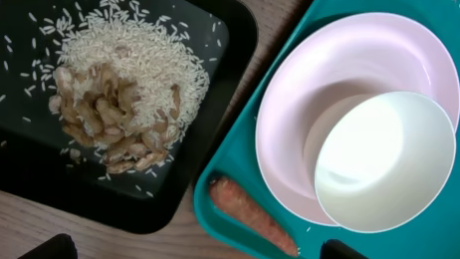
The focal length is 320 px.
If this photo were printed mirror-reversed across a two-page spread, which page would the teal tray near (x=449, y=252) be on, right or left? left
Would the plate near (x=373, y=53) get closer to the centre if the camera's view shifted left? no
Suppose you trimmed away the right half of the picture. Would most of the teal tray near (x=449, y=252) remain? no
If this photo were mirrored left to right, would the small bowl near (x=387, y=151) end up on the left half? yes
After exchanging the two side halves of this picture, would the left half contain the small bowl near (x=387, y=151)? yes
